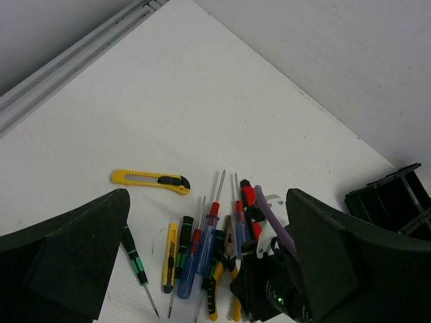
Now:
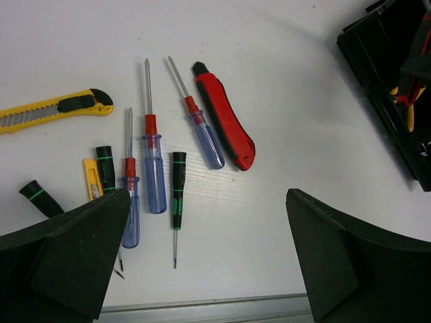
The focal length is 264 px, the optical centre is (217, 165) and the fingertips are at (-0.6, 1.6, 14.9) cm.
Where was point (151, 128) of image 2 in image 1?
[214, 212]
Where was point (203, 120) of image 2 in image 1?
[243, 218]
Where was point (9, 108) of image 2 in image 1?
[130, 170]
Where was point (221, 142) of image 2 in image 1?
[251, 238]
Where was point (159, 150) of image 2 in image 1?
[215, 228]
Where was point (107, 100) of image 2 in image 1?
[187, 185]
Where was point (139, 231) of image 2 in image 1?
[191, 287]
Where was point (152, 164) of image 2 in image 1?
[207, 236]
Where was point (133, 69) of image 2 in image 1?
[211, 173]
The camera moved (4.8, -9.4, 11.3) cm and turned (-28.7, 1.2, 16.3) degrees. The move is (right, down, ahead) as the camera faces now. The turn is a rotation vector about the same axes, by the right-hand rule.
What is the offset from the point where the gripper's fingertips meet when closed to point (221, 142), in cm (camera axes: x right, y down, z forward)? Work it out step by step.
Match in image 1: (251, 238)
Lens distortion: small
Without the rotation = (251, 238) rotated by (28.7, -1.2, -16.3) degrees = (245, 93)
Disparity in y = 93 - 142 = -49 px
Pixels from centre = 93 - 165 = -72 px
Depth = (focal length × move down - pixels from centre × move ahead) / disparity = (264 × (-9.4) - (-72) × 11.3) / (-49) = (-2481.6 - (-813.6)) / (-49) = -1668 / (-49) = 34.0 cm
Right of the camera = (x - centre x) × depth / focal length = (221 - 217) × 34.0 / 264 = 0.5 cm
Down from the camera = (y - centre y) × depth / focal length = (142 - 165) × 34.0 / 264 = -3.0 cm
Offset = (right, down, depth) - fingertips = (0.5, -3.0, 34.0) - (-0.6, 1.6, 14.9) = (1.1, -4.6, 19.1) cm
Would the fingertips close on that exact spot? no
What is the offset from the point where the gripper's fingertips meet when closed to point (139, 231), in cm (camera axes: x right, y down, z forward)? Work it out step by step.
Match in image 1: (191, 287)
Lens distortion: small
Without the rotation = (191, 287) rotated by (28.7, -1.2, -16.3) degrees = (202, 152)
Disparity in y = 152 - 231 = -79 px
Pixels from centre = 152 - 165 = -13 px
Depth = (focal length × move down - pixels from centre × move ahead) / disparity = (264 × (-9.4) - (-13) × 11.3) / (-79) = (-2481.6 - (-146.9)) / (-79) = -2334.7 / (-79) = 29.6 cm
Right of the camera ≈ -8.8 cm
Down from the camera ≈ 7.5 cm
Offset = (right, down, depth) - fingertips = (-8.8, 7.5, 29.6) - (-0.6, 1.6, 14.9) = (-8.2, 5.9, 14.7) cm
Would the fingertips close on that exact spot? no
